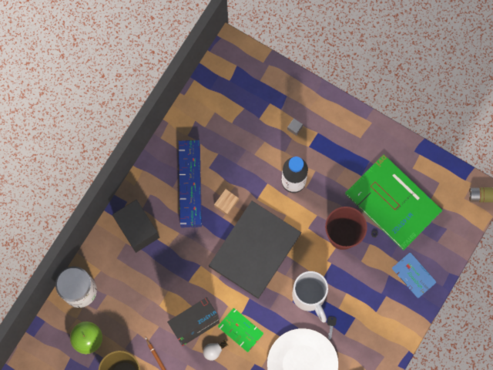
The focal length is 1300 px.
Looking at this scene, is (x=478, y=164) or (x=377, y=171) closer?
(x=377, y=171)

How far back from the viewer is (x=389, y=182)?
2827 millimetres

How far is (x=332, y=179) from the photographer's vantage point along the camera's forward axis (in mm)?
2844

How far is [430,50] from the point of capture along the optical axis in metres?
3.697

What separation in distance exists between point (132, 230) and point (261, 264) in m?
0.287

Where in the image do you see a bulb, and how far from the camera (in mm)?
(213, 350), 2733 mm

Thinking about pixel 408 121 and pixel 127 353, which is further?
pixel 408 121

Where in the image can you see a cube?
(295, 126)

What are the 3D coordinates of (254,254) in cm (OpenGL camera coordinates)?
(1.7, -15.0, -278.9)

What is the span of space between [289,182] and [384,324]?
0.368 m

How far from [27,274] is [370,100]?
107.5cm

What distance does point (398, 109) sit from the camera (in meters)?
3.661

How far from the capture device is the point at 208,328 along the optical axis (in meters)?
2.753

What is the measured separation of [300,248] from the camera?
281.2 cm

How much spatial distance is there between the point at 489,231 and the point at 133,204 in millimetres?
1234

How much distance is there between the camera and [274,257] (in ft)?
9.144

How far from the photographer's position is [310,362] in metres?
2.757

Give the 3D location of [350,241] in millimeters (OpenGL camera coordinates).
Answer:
(224, -123, -2811)
